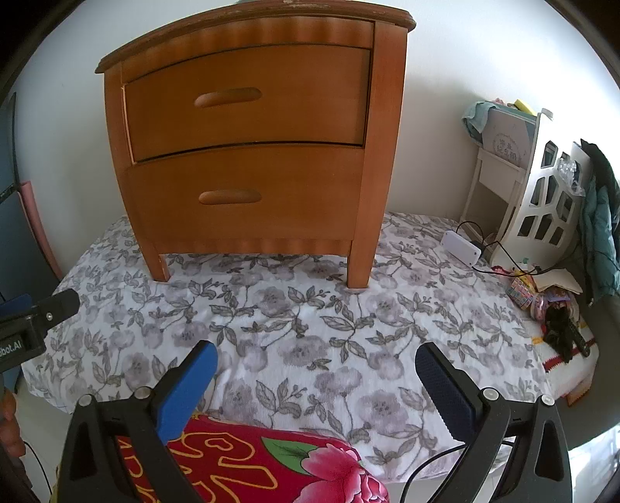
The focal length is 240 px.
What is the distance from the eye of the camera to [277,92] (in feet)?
0.818

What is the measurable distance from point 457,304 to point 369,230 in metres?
0.258

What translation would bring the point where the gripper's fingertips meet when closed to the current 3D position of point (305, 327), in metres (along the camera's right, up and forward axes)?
(-0.016, -0.057, 0.265)

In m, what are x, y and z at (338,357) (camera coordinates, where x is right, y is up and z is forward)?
(0.038, -0.132, 0.352)

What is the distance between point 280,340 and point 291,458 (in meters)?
0.247

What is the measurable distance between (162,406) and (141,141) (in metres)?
0.409

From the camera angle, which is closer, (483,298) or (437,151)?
(483,298)

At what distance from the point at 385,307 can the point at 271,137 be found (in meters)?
0.349

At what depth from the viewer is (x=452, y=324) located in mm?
398

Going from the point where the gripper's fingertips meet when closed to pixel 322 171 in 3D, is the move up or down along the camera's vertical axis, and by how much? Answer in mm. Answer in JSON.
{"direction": "up", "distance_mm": 177}

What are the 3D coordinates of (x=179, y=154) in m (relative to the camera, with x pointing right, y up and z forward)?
(-0.202, 0.178, 0.285)

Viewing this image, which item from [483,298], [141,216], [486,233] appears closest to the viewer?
[141,216]

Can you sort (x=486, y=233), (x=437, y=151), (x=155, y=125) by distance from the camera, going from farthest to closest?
(x=486, y=233), (x=437, y=151), (x=155, y=125)

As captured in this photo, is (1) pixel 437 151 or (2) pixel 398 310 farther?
(1) pixel 437 151

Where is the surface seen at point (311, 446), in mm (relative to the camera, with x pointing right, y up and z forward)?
(-2, -139, 153)

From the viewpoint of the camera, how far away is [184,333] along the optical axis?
0.367m

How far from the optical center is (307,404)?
0.295m

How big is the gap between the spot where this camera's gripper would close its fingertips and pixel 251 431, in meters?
0.114

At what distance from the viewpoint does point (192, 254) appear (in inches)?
20.92

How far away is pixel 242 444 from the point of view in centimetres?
13.5

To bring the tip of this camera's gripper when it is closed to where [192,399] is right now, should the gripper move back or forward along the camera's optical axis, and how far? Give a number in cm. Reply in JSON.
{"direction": "back", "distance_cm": 4.8}

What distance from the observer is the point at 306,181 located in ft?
1.047

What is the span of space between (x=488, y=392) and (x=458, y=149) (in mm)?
803

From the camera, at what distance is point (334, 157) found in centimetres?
29.6

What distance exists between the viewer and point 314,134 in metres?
0.292

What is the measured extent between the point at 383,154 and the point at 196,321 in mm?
415
